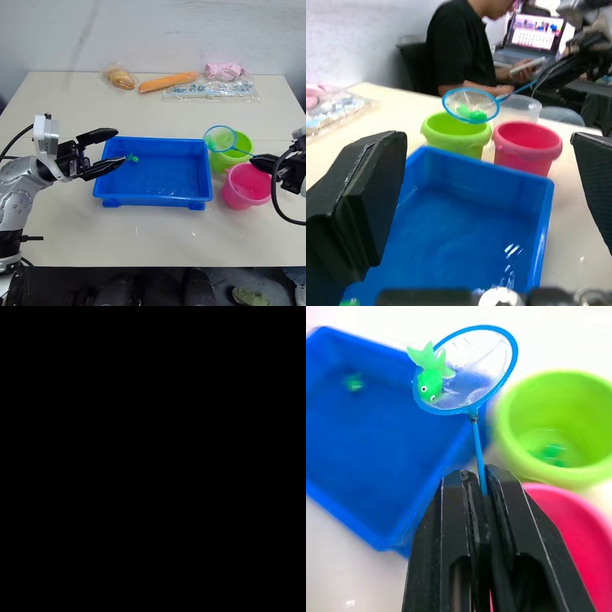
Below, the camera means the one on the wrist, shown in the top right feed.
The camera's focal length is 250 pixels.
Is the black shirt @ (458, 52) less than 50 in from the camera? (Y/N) Y
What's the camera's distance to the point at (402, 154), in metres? 0.096 m
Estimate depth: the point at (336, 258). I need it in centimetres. 6.3 cm
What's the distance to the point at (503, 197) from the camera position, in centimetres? 34.3 cm
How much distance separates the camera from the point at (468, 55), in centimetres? 100.3 cm
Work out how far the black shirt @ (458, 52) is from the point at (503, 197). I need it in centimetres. 77.3 cm
